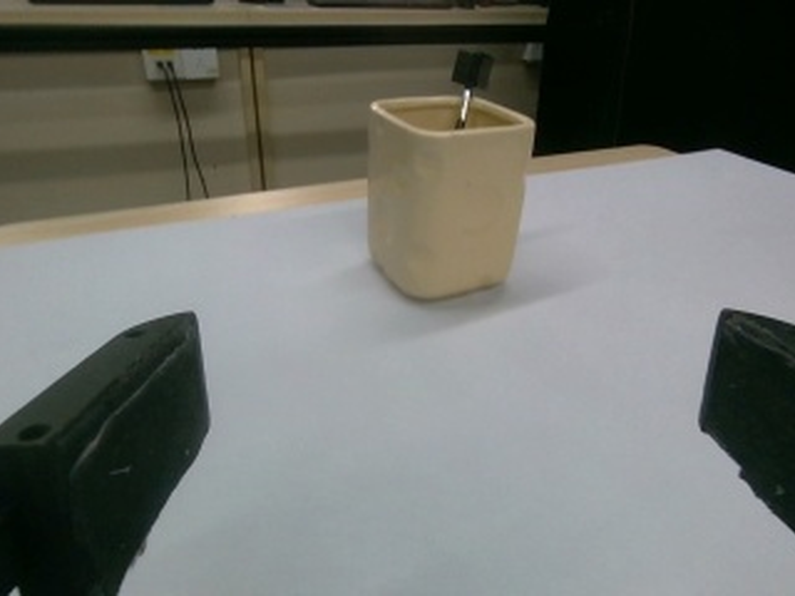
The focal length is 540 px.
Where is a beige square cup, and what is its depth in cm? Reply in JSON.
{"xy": [445, 172], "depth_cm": 29.3}
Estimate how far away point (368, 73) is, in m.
1.580
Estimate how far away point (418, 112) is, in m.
0.352
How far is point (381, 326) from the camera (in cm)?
32.3
